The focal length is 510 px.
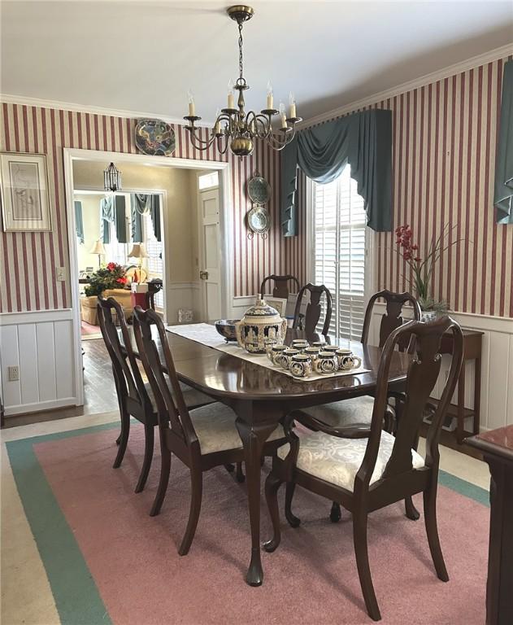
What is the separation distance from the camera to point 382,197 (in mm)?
4199

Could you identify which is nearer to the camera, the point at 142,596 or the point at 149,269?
the point at 142,596

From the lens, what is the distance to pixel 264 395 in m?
2.02

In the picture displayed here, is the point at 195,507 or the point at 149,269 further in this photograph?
the point at 149,269

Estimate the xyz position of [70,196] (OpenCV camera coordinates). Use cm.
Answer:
(-158, -98, 434)

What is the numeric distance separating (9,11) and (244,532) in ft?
9.40

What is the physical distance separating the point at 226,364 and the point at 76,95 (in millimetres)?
2793

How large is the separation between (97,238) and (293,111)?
1062cm

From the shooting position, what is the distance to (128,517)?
259 cm

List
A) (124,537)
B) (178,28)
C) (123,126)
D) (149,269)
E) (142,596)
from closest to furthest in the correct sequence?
(142,596), (124,537), (178,28), (123,126), (149,269)

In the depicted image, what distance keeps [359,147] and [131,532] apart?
11.2 ft

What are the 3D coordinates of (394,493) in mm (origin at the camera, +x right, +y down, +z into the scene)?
(538, 704, 1988)

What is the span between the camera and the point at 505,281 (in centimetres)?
338

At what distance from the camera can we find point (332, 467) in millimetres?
1993

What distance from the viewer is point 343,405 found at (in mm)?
2711

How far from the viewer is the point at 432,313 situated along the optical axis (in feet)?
11.9

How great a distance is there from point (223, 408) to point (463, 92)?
2.73 metres

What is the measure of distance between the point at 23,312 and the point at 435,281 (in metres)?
3.31

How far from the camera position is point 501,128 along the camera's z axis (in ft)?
10.6

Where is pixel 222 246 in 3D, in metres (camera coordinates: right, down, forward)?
(-0.36, -0.69, 5.36)

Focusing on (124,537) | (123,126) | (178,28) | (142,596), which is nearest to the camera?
(142,596)

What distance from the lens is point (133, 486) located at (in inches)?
116

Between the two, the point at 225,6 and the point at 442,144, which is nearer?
the point at 225,6
